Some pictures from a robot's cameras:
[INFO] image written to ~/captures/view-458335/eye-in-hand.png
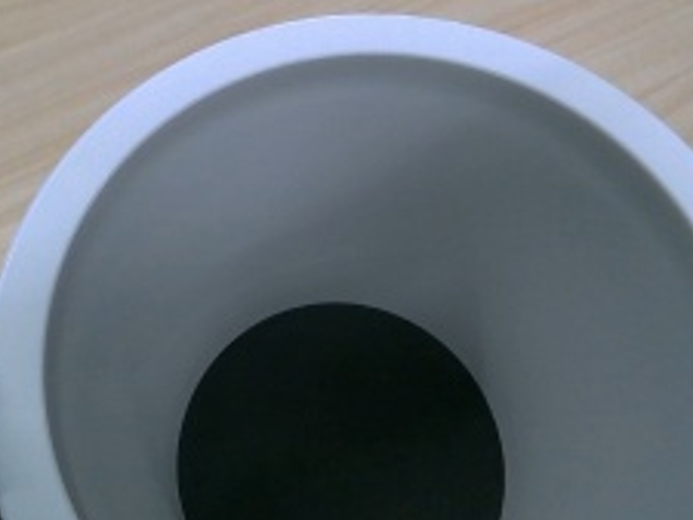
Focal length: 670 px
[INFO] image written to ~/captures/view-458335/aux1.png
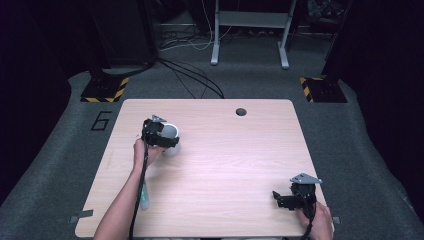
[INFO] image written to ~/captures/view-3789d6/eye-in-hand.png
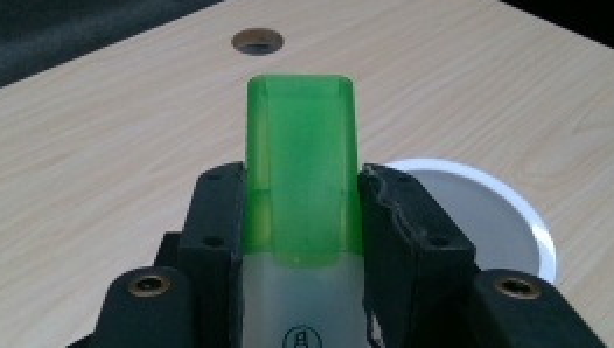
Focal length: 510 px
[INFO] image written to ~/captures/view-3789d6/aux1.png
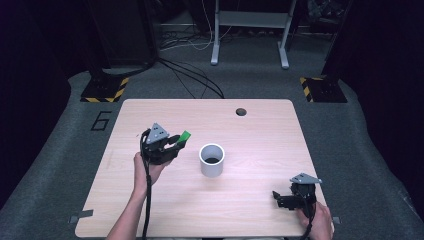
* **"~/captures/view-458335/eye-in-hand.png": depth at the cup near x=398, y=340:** 14.1 cm
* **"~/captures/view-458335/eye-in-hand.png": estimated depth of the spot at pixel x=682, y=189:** 8.1 cm
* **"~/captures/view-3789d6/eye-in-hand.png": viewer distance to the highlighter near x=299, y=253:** 9.6 cm
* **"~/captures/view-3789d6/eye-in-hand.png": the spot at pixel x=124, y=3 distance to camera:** 178.2 cm
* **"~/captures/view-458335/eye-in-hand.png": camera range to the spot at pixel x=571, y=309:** 9.8 cm
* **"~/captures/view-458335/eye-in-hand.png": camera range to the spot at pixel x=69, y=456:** 7.1 cm
